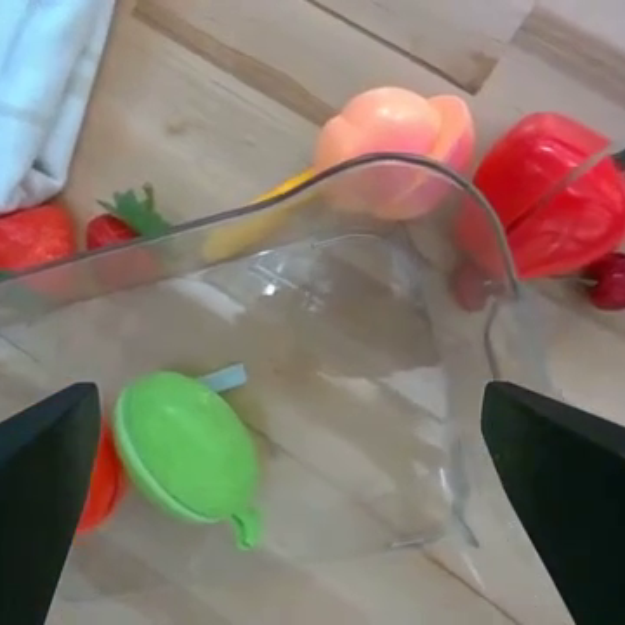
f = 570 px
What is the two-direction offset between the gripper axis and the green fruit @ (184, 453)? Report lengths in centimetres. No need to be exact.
4 centimetres left, 8 centimetres down.

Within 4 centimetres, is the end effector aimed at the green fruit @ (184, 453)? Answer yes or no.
No.

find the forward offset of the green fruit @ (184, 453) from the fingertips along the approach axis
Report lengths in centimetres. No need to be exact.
10 centimetres.

